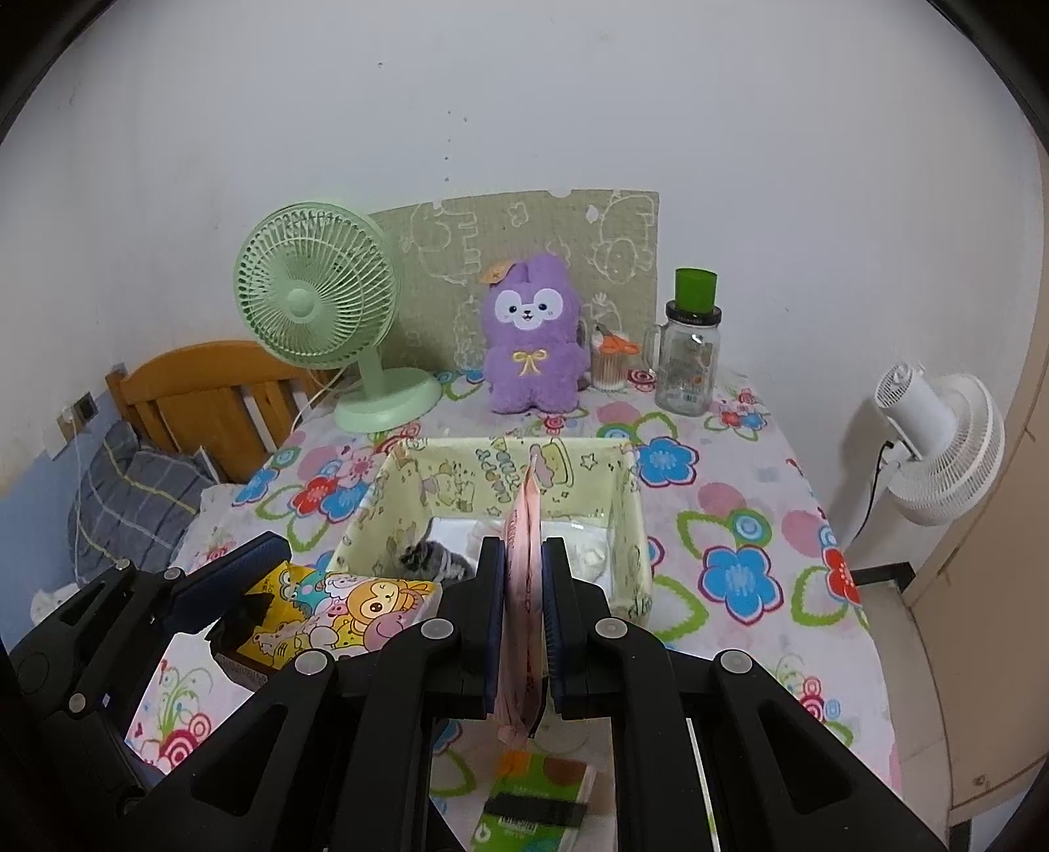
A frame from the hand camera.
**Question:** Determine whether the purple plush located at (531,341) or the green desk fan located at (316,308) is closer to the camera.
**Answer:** The green desk fan

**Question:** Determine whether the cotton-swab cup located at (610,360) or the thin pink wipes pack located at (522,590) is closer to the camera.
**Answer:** The thin pink wipes pack

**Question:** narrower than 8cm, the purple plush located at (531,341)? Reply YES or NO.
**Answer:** NO

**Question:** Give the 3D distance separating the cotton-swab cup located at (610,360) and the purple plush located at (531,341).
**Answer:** ~11.8cm

